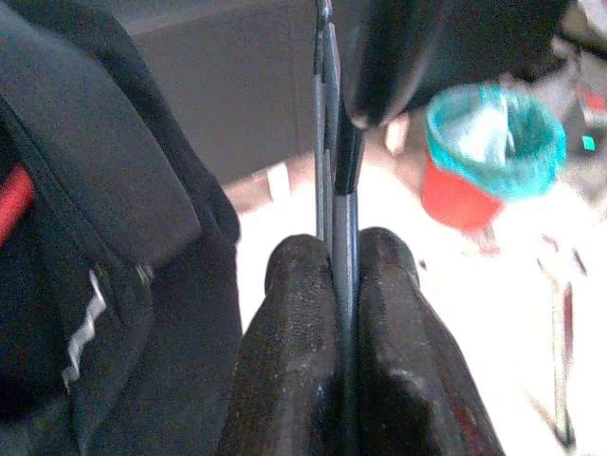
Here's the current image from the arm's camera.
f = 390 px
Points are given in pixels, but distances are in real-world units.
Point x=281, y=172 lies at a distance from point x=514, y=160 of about 550 mm.
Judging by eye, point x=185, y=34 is 561 mm from the camera.
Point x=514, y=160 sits 900 mm from the camera.
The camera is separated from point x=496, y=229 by 997 mm.
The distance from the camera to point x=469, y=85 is 939 mm.
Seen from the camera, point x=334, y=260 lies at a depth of 78 mm.
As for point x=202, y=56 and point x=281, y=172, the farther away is point x=281, y=172.
